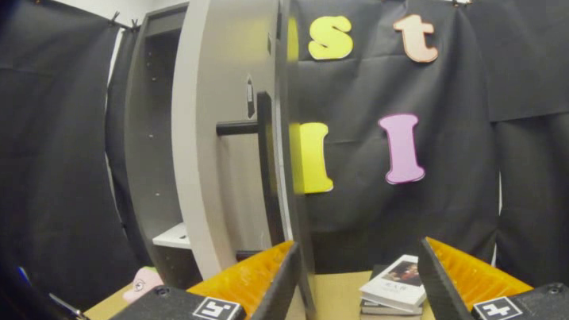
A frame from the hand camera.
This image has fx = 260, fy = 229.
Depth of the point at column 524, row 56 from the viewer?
18.2 cm

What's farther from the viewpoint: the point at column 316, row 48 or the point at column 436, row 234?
The point at column 316, row 48

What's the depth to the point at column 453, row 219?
30.2 cm

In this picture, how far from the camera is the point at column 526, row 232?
21.5 cm

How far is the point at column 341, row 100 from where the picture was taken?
36.0 cm

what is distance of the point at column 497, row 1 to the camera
19.9 cm

